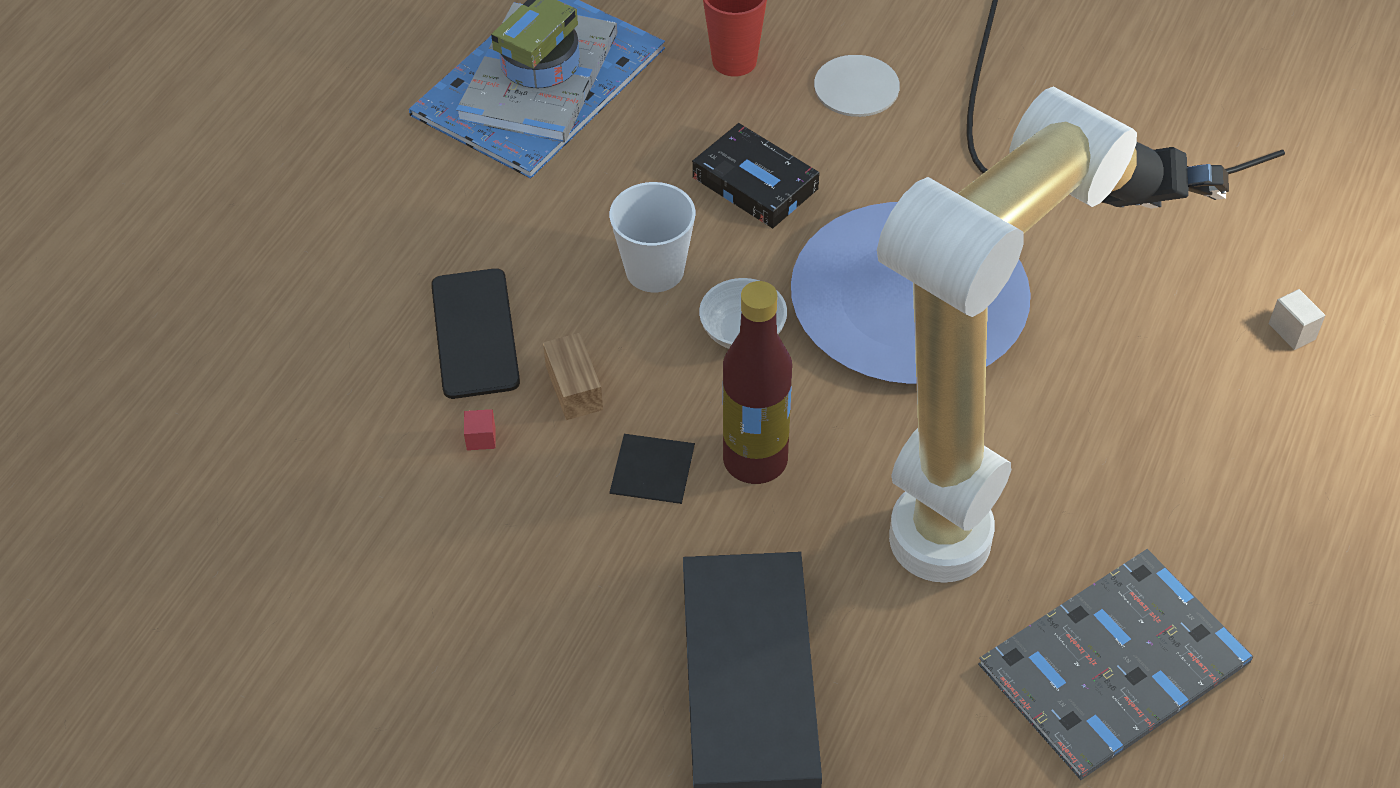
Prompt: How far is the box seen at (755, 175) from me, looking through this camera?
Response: 1.90 metres

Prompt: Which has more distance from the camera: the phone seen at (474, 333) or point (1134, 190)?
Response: the phone seen at (474, 333)

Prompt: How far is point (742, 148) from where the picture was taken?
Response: 1.93 metres

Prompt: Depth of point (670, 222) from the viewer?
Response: 1.85 metres

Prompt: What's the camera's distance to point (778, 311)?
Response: 1.80 metres

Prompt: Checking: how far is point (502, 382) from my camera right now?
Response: 1.77 metres

